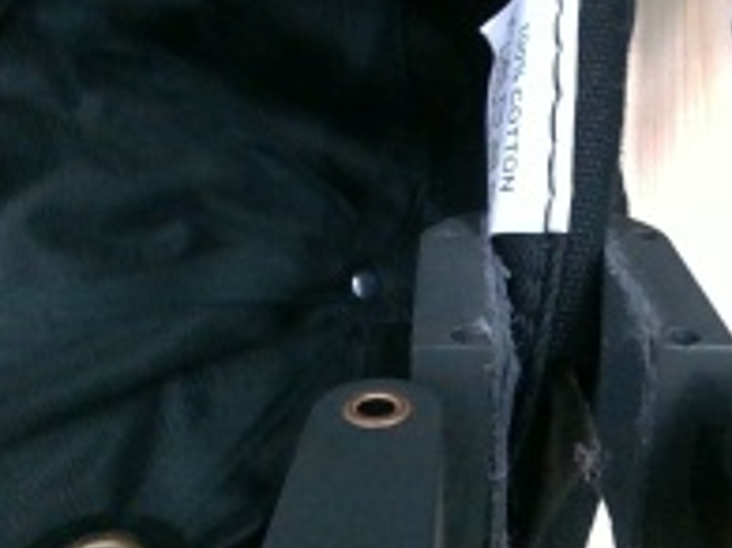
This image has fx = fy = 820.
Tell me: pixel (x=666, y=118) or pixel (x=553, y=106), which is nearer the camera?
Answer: pixel (x=553, y=106)
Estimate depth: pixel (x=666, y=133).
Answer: 0.227 m
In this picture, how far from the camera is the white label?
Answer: 0.097 m
